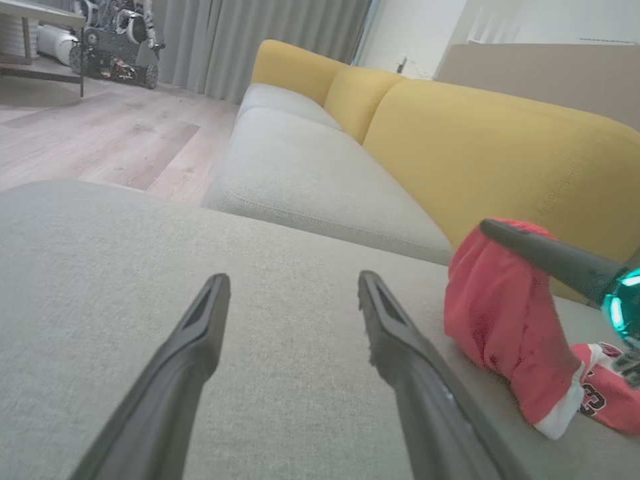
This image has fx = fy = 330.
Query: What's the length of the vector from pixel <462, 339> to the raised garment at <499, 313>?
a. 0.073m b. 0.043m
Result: b. 0.043m
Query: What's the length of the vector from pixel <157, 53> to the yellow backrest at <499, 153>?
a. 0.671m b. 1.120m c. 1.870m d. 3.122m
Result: d. 3.122m
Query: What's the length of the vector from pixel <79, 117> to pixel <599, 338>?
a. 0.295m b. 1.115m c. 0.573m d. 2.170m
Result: d. 2.170m
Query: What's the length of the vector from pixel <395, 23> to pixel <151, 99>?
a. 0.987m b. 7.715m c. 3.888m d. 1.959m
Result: d. 1.959m
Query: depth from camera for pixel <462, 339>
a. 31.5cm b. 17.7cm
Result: a. 31.5cm
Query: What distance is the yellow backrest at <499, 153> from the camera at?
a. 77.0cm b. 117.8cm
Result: a. 77.0cm
